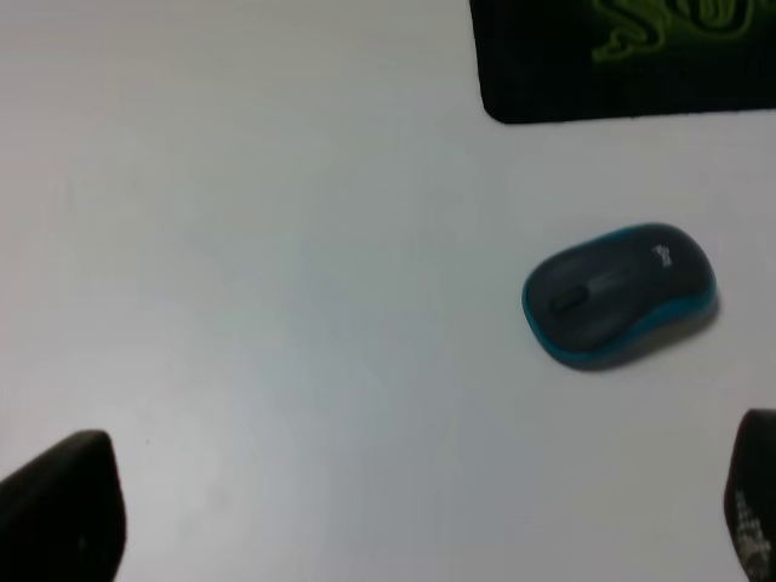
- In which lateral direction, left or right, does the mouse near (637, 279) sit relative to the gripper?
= right
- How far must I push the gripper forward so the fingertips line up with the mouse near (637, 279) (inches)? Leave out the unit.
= 8.8
